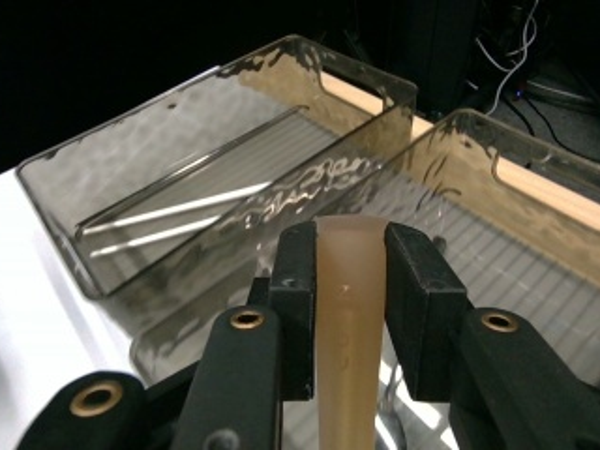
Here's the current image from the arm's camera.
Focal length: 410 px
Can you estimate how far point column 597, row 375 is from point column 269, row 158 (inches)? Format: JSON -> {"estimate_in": 11.5}
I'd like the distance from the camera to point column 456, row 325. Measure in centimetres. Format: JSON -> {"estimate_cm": 6.7}
